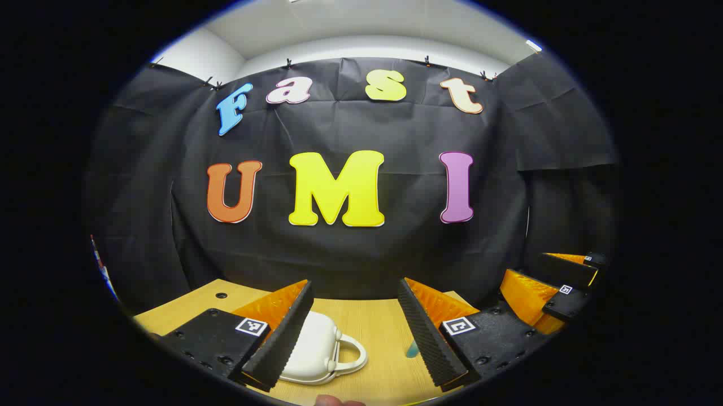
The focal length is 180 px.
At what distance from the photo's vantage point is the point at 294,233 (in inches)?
24.58

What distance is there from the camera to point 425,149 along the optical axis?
0.640m

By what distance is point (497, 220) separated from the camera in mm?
621

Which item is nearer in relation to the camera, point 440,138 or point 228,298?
point 228,298

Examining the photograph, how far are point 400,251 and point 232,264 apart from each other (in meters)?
0.710

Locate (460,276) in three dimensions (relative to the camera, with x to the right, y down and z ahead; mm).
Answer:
(445, 353, 657)

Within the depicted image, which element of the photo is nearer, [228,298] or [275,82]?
[228,298]

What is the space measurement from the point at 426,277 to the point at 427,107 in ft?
2.721

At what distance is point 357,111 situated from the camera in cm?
64.7

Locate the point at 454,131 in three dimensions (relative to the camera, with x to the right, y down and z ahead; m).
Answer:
(0.414, -0.369, 0.644)

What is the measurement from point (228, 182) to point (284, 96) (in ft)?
1.721

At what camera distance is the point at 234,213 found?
0.622 m

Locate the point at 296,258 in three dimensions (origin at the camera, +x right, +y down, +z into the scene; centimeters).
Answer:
(-23.5, 22.2, 62.5)

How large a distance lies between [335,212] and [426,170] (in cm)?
37.8

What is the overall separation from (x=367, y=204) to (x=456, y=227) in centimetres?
37.4

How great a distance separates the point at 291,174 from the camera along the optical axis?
638mm

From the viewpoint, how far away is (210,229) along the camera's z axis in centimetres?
60.7

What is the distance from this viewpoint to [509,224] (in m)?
0.579

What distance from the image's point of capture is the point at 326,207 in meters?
0.625

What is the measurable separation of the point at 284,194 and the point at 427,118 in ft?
2.229
